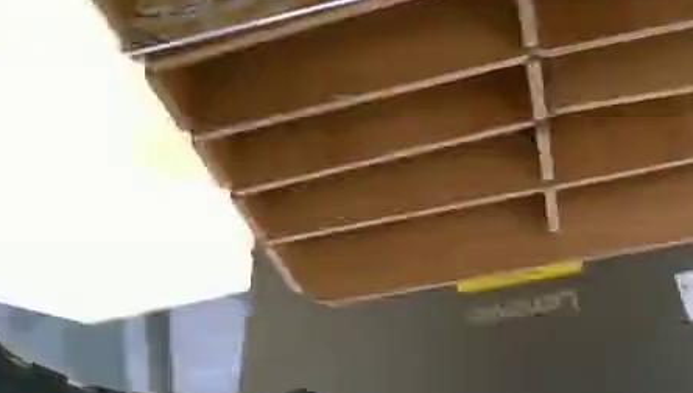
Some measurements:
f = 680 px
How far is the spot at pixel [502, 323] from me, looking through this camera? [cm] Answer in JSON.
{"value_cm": 36.8}
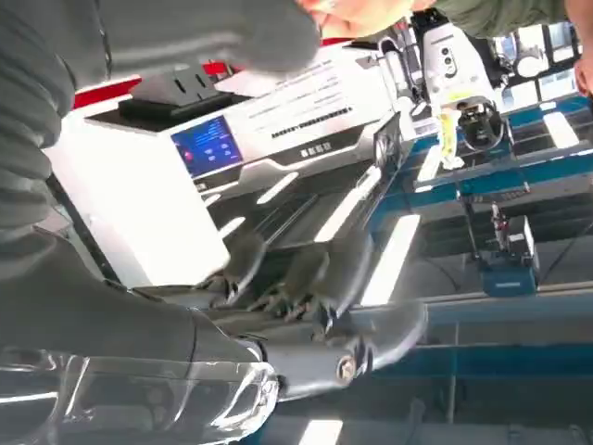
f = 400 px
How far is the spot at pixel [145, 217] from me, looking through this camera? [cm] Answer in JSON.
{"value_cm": 364.1}
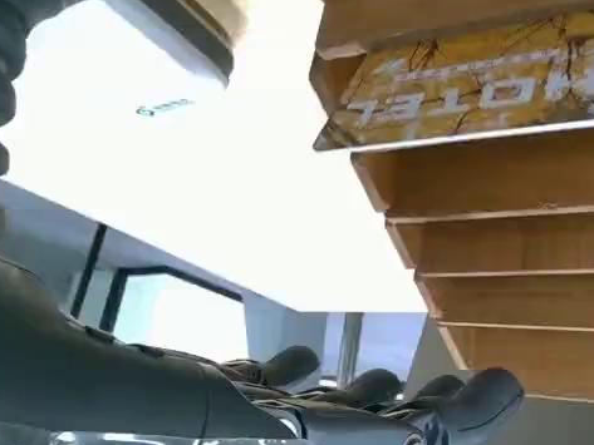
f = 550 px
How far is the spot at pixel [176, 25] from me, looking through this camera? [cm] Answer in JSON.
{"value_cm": 24.4}
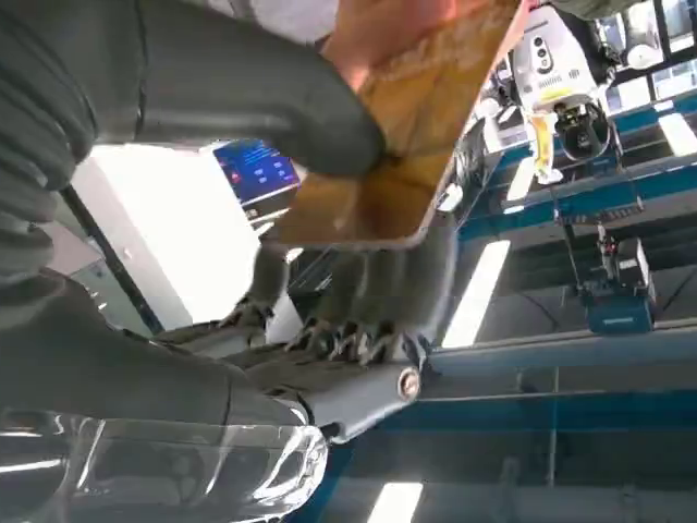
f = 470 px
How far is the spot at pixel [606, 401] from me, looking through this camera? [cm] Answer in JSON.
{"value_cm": 186.1}
